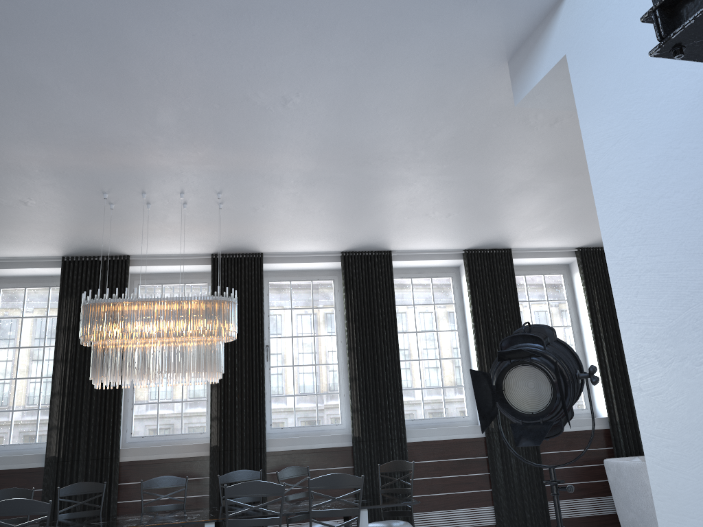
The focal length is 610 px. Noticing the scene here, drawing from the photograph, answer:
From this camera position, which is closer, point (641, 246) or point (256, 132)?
point (641, 246)

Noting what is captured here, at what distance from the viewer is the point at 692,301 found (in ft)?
7.55

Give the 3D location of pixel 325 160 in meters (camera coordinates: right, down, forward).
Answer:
(-0.21, -0.63, 4.88)

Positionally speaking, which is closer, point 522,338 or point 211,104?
point 522,338

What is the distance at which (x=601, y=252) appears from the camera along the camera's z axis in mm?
7831

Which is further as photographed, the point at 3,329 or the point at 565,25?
the point at 3,329

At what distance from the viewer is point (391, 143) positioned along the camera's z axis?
4656 mm

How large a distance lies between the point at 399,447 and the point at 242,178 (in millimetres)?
3563

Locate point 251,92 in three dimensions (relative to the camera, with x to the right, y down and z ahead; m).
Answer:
(-0.63, -0.93, 3.85)

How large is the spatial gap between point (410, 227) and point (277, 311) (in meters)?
2.03

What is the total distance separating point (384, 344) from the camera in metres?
7.07

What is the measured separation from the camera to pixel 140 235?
631 cm

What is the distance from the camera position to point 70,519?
493 cm

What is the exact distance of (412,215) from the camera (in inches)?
246

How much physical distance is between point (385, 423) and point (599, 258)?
349 cm

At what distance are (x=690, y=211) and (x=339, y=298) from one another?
5527 mm

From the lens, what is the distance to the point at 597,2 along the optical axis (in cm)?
288

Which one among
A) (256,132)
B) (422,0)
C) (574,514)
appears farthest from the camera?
(574,514)

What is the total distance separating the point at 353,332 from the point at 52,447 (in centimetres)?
337

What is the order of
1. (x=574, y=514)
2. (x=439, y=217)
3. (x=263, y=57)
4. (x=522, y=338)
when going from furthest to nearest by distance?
1. (x=574, y=514)
2. (x=439, y=217)
3. (x=263, y=57)
4. (x=522, y=338)

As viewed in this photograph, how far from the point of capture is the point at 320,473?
6.60 metres

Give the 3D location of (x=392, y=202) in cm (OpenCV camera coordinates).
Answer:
(39, -36, 585)

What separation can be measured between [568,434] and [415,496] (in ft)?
6.42
